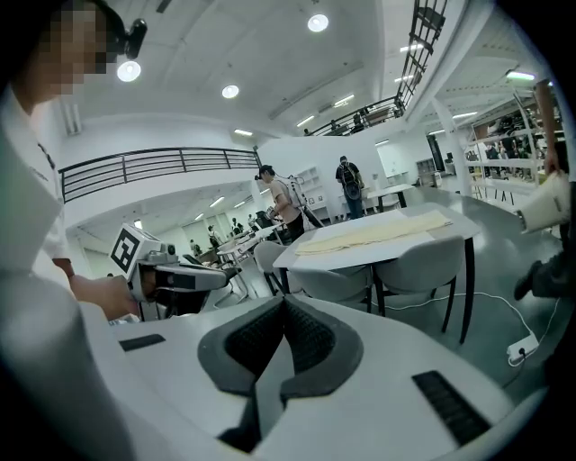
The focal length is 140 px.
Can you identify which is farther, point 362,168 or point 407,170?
point 407,170

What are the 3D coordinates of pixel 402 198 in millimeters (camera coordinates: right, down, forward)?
(1766, -442, 1642)

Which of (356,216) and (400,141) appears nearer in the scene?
(356,216)

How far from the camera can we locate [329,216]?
13.757 feet

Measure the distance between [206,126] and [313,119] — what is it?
663.4 centimetres

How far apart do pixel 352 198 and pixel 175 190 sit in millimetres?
4434

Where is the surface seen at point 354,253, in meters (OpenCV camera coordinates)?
(0.348, 0.128, 0.635)

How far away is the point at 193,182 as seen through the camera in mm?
3115

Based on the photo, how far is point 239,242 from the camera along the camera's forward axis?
212.2 centimetres

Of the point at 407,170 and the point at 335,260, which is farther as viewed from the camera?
the point at 407,170

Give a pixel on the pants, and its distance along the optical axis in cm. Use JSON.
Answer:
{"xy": [373, 230], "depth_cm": 76.2}

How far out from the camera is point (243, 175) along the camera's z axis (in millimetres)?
4544

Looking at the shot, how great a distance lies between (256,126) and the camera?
18.829ft

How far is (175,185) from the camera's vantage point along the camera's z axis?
274.2 cm

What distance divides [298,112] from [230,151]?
218.66 inches

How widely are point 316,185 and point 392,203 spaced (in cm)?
271.4

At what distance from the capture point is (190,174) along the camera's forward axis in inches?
121.09

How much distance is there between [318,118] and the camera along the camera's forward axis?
23.217 ft
